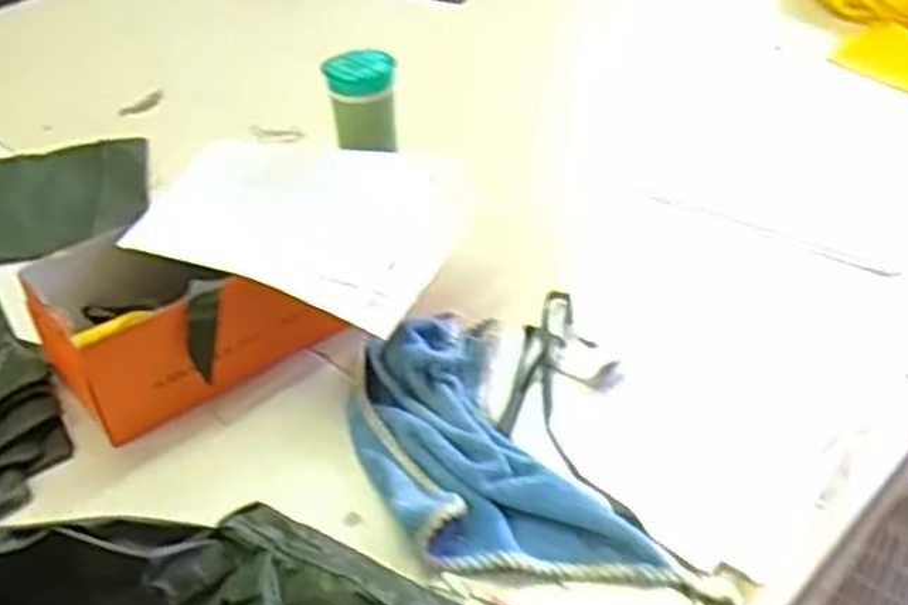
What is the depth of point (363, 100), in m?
1.016
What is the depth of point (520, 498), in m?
0.736
